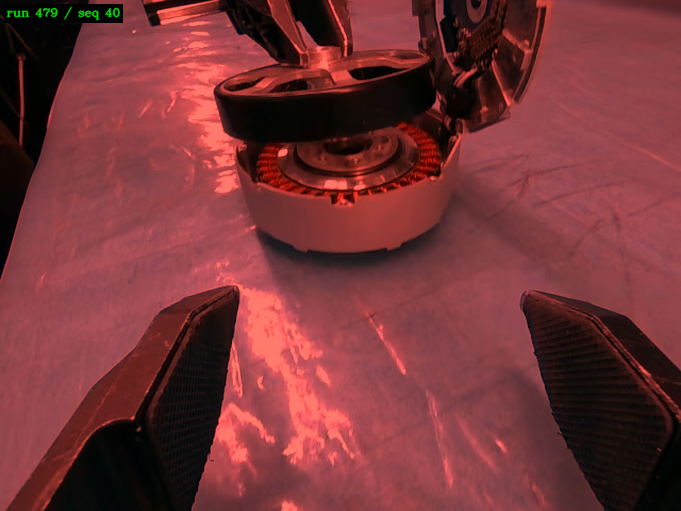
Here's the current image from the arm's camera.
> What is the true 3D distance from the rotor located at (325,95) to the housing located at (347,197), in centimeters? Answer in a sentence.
Measured point to point, the rotor located at (325,95) and the housing located at (347,197) are 3.7cm apart.
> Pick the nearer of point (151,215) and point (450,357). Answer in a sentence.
In this photo, of point (151,215) and point (450,357), the one closer to the camera is point (450,357).
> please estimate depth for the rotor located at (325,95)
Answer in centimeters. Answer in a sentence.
From where the picture was taken, the rotor located at (325,95) is about 12.4cm away.
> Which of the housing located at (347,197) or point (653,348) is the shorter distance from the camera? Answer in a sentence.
Between the housing located at (347,197) and point (653,348), the lens is nearest to point (653,348).
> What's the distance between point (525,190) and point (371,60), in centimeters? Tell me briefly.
The real-world distance between point (525,190) and point (371,60) is approximately 9.7cm.
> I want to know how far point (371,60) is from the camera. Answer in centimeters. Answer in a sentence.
The distance from the camera to point (371,60) comes out to 15.7cm.
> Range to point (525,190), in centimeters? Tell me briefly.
From the viewpoint of this photo, point (525,190) is 19.8cm away.
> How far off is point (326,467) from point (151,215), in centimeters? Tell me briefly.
Taking depth into account, point (151,215) and point (326,467) are 15.6cm apart.
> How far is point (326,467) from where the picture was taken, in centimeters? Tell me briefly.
The photo places point (326,467) at a depth of 11.2cm.
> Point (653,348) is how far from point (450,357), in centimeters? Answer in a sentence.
The actual distance between point (450,357) and point (653,348) is close to 6.9cm.
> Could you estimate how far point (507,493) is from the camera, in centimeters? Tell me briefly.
Looking through the camera, point (507,493) is about 10.4cm away.
